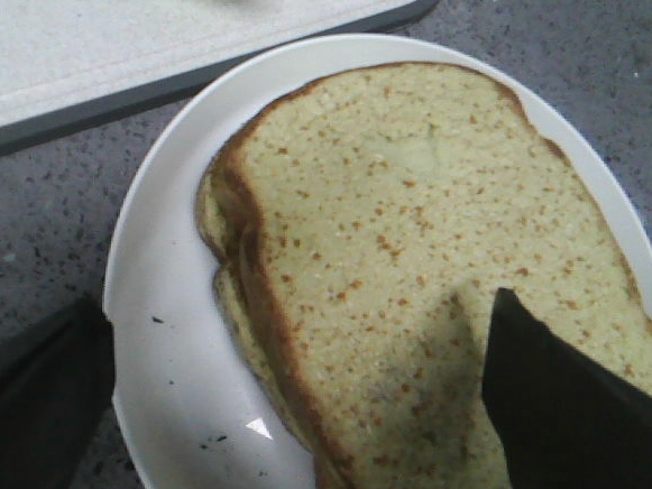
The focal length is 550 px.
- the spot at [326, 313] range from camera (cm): 13
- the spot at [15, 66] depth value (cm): 16
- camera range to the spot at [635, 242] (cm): 20
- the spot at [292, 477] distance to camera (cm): 16
